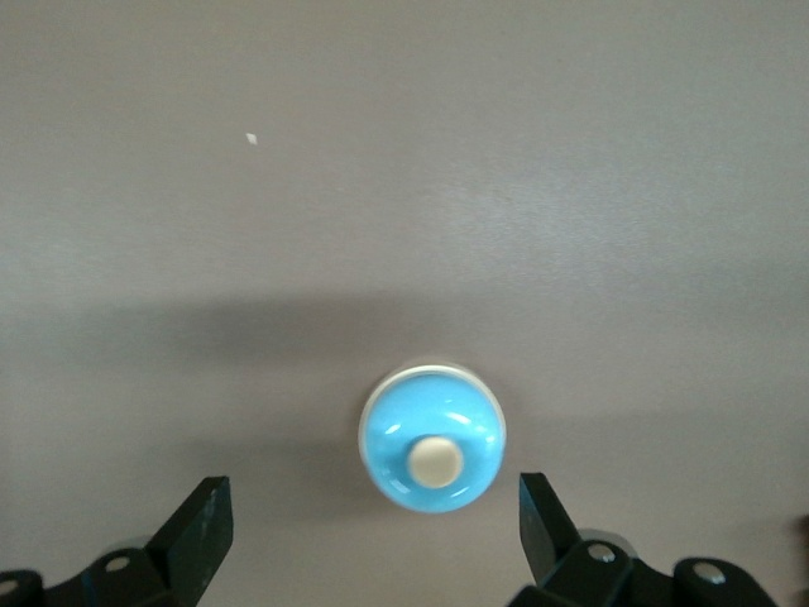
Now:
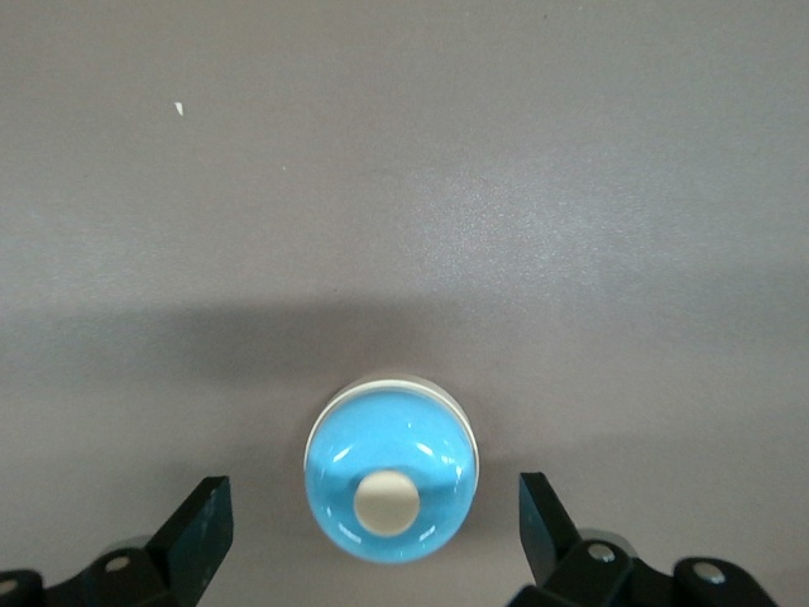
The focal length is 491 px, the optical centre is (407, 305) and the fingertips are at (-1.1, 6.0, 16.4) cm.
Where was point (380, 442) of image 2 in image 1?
[426, 415]
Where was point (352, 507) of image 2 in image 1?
[406, 467]
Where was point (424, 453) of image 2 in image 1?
[462, 423]
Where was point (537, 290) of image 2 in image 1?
[552, 290]
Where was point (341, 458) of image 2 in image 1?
[397, 428]
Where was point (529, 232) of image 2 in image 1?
[545, 241]
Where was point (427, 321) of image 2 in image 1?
[460, 316]
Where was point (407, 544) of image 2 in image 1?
[451, 495]
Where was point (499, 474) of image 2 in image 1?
[520, 443]
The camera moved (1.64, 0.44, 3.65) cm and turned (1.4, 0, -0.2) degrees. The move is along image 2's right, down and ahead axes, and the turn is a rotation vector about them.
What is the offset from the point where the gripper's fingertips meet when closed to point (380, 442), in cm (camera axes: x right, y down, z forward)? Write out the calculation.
Same point in image 1: (426, 415)
Lens distortion: small
Without the rotation = (426, 415) rotated by (-1.4, 0, 0.2) degrees = (426, 428)
Disparity in x = 426 - 380 = 46 px
Pixels from centre = 426 - 407 = 19 px
Depth = (focal length · move right - pixels from centre · move ahead) / disparity = (491 · 1.64 - 19 · 3.65) / 46 = (805.24 - 69.35) / 46 = 735.89 / 46 = 16.0 cm
Right of the camera = (x - centre x) · depth / focal length = (380 - 407) · 16.0 / 491 = -0.9 cm
Down from the camera = (y - centre y) · depth / focal length = (442 - 305) · 16.0 / 491 = 4.5 cm
From the fingertips = (right, down, depth) - fingertips = (-0.9, 4.5, 16.0) - (-1.1, 6.0, 16.4) = (0.2, -1.5, -0.4) cm
If I closed now, would that point be between the fingertips? maybe
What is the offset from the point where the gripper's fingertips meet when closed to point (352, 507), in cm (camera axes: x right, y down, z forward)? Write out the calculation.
Same point in image 1: (406, 467)
Lens distortion: small
Without the rotation = (406, 467) rotated by (-1.4, 0, 0.2) degrees = (405, 480)
Disparity in x = 405 - 352 = 53 px
Pixels from centre = 405 - 407 = -2 px
Depth = (focal length · move right - pixels from centre · move ahead) / disparity = (491 · 1.64 - (-2) · 3.65) / 53 = (805.24 - (-7.3)) / 53 = 812.54 / 53 = 15.3 cm
Right of the camera = (x - centre x) · depth / focal length = (352 - 407) · 15.3 / 491 = -1.7 cm
Down from the camera = (y - centre y) · depth / focal length = (507 - 305) · 15.3 / 491 = 6.3 cm
From the fingertips = (right, down, depth) - fingertips = (-1.7, 6.3, 15.3) - (-1.1, 6.0, 16.4) = (-0.6, 0.3, -1.1) cm
If I closed now, would that point be between the fingertips? yes
